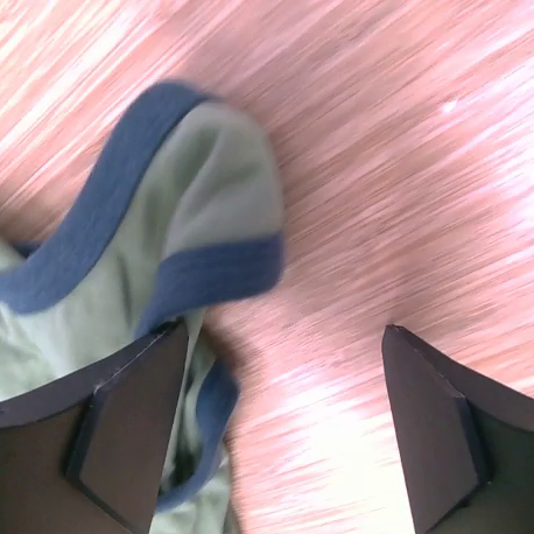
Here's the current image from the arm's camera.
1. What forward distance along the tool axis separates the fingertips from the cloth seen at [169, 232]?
21 millimetres
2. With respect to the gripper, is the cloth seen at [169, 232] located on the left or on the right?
left
